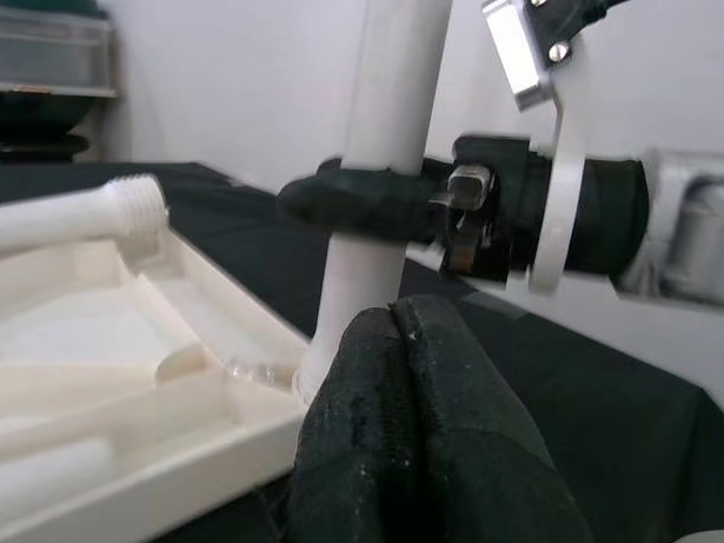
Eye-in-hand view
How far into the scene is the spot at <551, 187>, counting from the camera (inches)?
Approximately 6.4 in

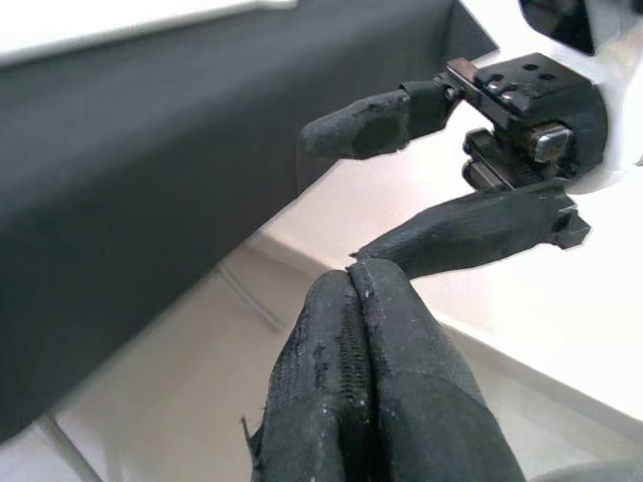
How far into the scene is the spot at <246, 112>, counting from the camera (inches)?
Approximately 11.0 in

